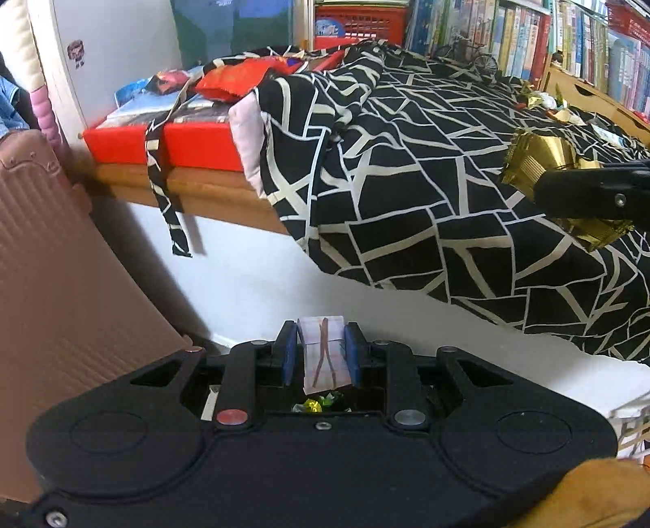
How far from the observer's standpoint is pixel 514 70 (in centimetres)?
56.3

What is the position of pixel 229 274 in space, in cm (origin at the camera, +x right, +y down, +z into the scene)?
(-15.0, 3.1, 47.7)

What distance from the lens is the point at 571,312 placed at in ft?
0.808

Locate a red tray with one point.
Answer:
[195,146]

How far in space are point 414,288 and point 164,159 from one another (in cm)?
29.9

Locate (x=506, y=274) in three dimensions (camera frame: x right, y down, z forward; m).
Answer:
(0.169, 0.018, 0.246)

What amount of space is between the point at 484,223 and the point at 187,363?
0.243m

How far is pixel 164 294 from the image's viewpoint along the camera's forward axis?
2.049 feet

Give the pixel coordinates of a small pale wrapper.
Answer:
(324, 352)

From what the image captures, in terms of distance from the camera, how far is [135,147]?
0.960 ft

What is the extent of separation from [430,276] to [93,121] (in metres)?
0.484

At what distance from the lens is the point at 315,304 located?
461mm

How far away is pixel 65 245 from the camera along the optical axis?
281 mm

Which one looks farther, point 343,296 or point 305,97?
point 343,296

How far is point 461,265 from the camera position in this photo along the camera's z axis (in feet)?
0.847

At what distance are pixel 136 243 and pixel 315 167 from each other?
41.1 centimetres

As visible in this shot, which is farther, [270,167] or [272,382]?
[270,167]

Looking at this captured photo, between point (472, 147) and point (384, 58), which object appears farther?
point (384, 58)

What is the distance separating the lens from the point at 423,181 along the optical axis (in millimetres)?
268
